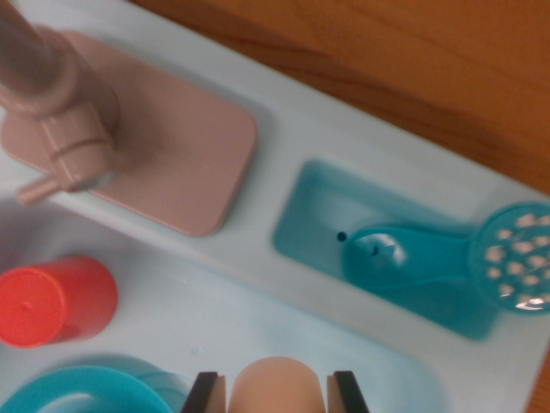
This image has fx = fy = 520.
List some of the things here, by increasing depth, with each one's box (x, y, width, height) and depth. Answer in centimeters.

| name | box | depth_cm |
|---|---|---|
| brown toy faucet | [0, 0, 119, 206] | 13.8 |
| teal toy brush | [343, 202, 207, 112] | 18.8 |
| toy sink | [0, 0, 550, 413] | 19.9 |
| red cup | [0, 256, 118, 92] | 20.5 |
| teal bowl | [0, 367, 173, 46] | 24.5 |

